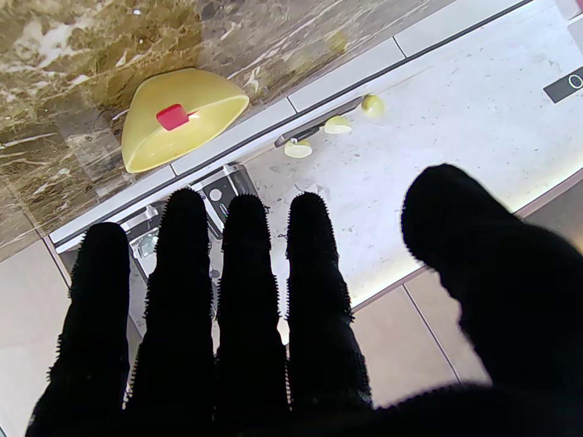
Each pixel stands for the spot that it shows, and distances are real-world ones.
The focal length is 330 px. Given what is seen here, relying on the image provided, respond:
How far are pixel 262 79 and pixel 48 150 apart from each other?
0.214 metres

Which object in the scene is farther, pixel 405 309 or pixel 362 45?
pixel 405 309

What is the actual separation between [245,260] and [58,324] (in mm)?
573

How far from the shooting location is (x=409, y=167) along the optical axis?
0.619 m

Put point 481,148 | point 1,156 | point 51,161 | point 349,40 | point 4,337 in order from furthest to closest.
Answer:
point 481,148 → point 4,337 → point 349,40 → point 51,161 → point 1,156

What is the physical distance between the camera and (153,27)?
0.162 meters

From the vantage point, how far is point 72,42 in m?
0.137

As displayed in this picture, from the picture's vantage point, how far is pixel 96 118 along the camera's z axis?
0.212m

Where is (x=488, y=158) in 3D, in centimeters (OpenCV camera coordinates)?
(35.1, -10.9, 63.8)

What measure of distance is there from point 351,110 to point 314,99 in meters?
0.072

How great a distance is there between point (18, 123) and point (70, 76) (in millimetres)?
43

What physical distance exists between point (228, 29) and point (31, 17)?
12.0 cm

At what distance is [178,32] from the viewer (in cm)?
18.0

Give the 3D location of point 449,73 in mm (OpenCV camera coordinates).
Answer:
(292, -272, 655)

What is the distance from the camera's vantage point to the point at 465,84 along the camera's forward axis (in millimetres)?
655

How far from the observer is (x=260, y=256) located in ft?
0.329

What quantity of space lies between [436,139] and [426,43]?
0.634 ft

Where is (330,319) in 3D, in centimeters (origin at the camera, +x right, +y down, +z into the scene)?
(1.0, 2.6, 8.7)

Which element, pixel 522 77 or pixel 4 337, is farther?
pixel 522 77

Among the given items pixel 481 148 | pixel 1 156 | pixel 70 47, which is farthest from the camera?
pixel 481 148

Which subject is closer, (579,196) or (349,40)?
(349,40)

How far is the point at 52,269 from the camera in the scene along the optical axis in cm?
50.6

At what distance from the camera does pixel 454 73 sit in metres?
0.657
